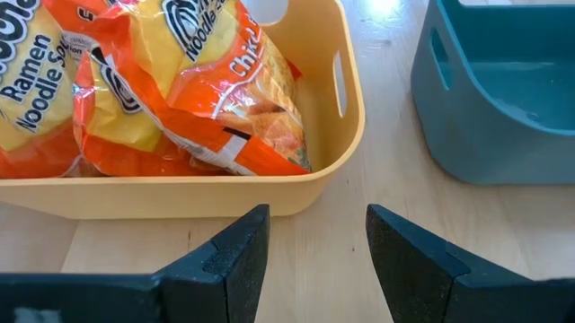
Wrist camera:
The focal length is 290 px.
[request] Are the gripper fingertips closer than 4 centimetres to the orange noodle pack at pixel column 200, row 64? (yes/no)
[reply] No.
[request] is the packet at pixel column 39, row 147 on the gripper's right side
(yes/no)
[reply] No.
[request] Would you say the end effector should go up or down, in its camera view, to point directly at the packet at pixel column 39, row 147?
[reply] Up.
